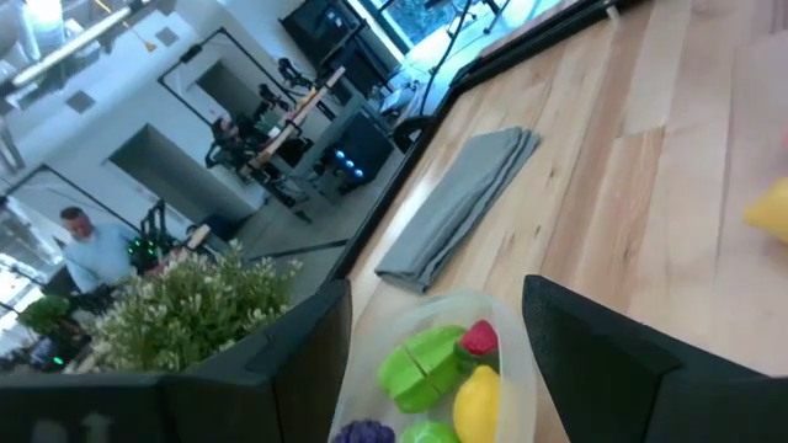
[INFO] finger alignment to the yellow fruit at [474, 414]: right 34 mm, down 127 mm
[INFO] finger-to-green toy fruit at [420, 368] gap: 199 mm
